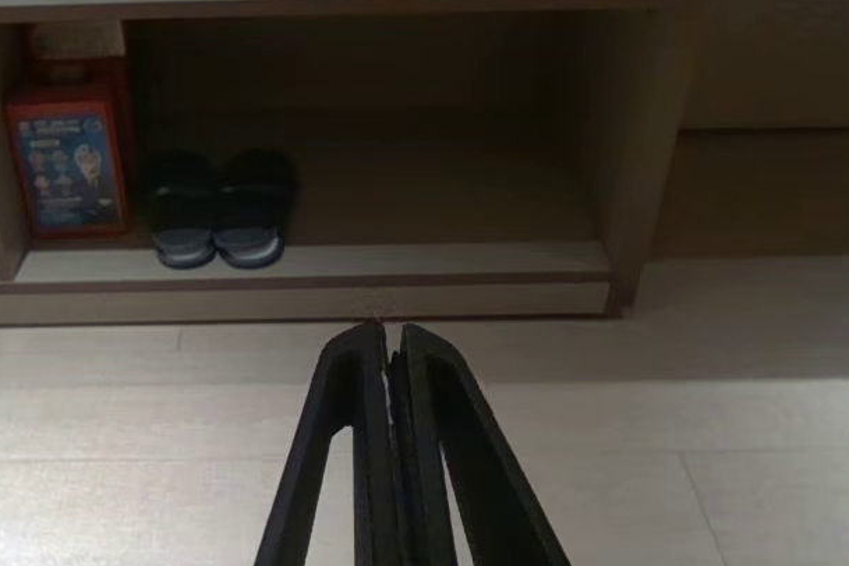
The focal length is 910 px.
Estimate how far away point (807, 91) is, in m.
1.560
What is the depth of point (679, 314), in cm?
123.2
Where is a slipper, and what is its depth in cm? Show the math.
Pixel: (259, 173)
Opposite edges: (221, 205), (289, 213)
Size in the image = sqrt((289 - 221)^2 + (213 - 205)^2) = 68 px
Actual size: about 9.4 cm
Depth = focal length * actual size / size in the image = 910 * 9.4 / 68 = 125.8 cm
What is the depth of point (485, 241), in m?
1.238
